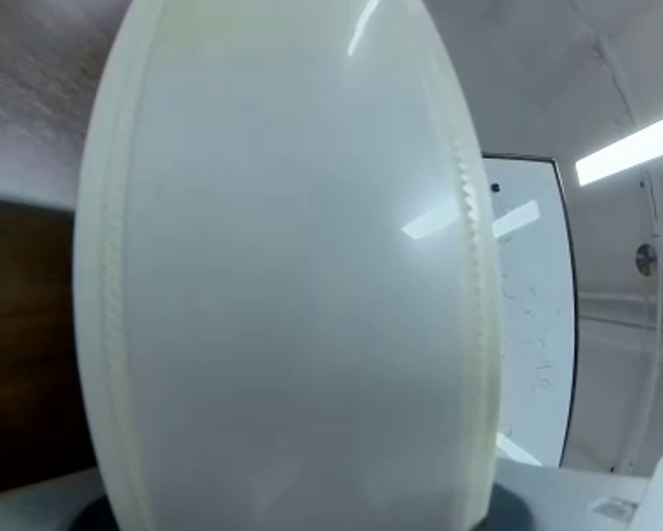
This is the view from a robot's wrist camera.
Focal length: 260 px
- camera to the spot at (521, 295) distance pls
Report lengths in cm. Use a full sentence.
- The spot at (521, 295) is at a depth of 79.4 cm.
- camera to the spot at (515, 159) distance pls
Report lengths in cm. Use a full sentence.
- The spot at (515, 159) is at a depth of 86.0 cm.
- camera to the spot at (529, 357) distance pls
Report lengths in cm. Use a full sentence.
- The spot at (529, 357) is at a depth of 76.5 cm.
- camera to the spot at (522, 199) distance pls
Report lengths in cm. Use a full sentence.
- The spot at (522, 199) is at a depth of 83.9 cm.
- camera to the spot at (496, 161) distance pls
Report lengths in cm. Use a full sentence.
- The spot at (496, 161) is at a depth of 85.6 cm.
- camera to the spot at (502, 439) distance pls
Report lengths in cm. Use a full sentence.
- The spot at (502, 439) is at a depth of 72.6 cm.
